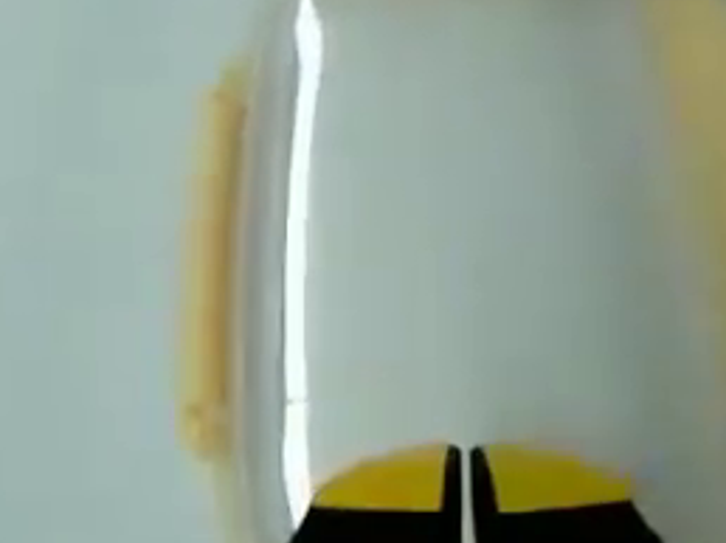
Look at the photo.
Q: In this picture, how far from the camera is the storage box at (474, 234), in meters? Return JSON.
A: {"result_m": 0.158}
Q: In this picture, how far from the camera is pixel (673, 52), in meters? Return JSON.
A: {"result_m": 0.156}
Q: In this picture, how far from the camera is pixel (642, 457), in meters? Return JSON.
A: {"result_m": 0.130}
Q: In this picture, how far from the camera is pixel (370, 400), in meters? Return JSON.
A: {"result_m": 0.153}
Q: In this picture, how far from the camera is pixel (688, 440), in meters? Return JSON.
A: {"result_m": 0.128}
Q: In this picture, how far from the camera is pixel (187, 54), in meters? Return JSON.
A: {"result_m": 0.206}
